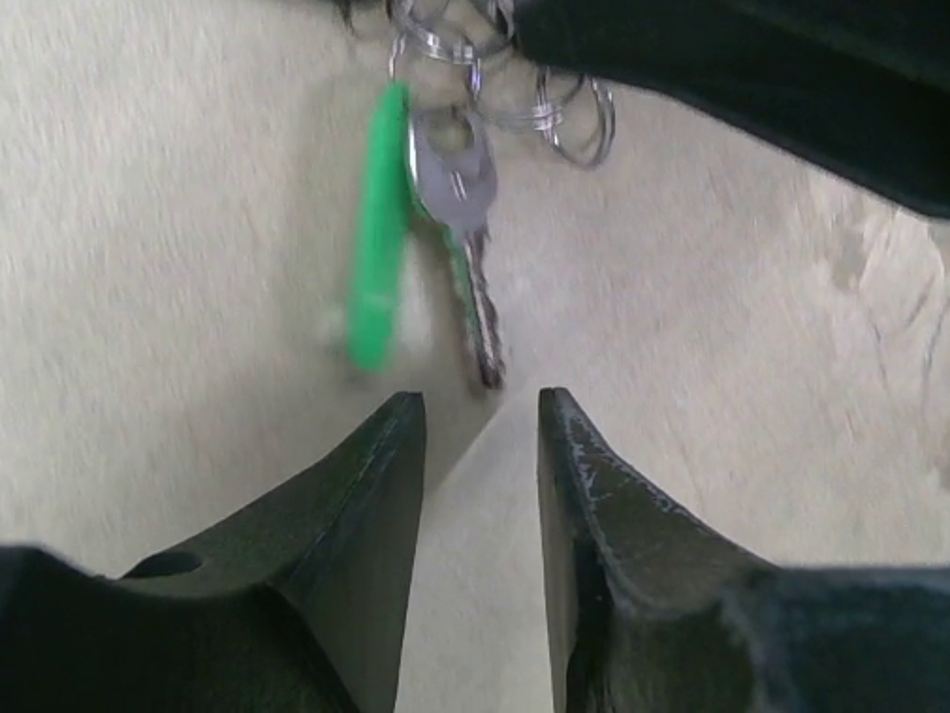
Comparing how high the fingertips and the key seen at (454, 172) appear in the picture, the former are lower.
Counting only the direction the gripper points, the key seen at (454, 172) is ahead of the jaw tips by 1.2 inches.
